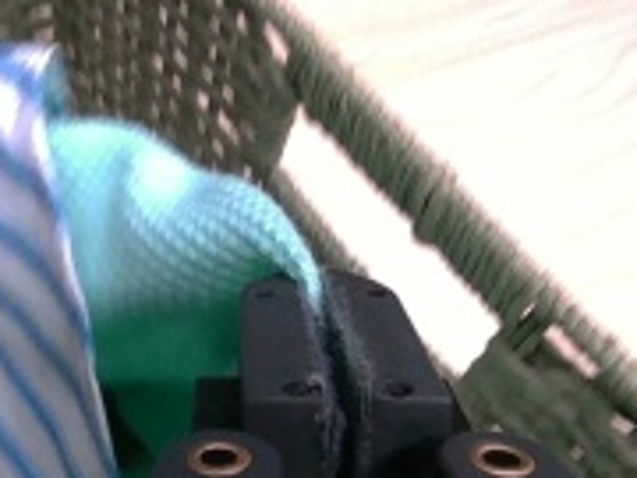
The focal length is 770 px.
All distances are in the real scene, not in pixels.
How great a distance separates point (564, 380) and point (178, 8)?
0.153 metres

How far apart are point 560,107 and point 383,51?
0.316ft

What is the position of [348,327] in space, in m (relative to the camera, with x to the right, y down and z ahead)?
(0.003, 0.011, 0.096)

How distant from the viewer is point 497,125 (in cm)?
39.4

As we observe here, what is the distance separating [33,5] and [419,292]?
19.4 centimetres

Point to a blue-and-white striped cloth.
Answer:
[5, 341]

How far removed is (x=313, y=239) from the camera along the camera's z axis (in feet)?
0.731

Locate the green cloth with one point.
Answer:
(192, 242)

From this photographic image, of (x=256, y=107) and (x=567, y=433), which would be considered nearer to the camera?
(x=567, y=433)

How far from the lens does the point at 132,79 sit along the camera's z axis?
28.0 cm

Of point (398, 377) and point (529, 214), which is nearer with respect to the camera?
point (398, 377)

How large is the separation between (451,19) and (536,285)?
0.312 m

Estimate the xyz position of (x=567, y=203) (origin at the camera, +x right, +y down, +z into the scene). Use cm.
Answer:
(11.4, -1.6, 36.9)

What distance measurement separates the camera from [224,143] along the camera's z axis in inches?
9.48

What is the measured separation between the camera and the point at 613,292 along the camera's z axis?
339 mm

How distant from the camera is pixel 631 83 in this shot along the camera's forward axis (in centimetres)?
45.0

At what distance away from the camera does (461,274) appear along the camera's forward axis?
176mm

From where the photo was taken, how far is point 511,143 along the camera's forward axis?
1.270 feet

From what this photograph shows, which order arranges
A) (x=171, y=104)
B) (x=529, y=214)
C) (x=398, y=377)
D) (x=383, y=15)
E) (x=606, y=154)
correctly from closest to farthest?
(x=398, y=377), (x=171, y=104), (x=529, y=214), (x=606, y=154), (x=383, y=15)
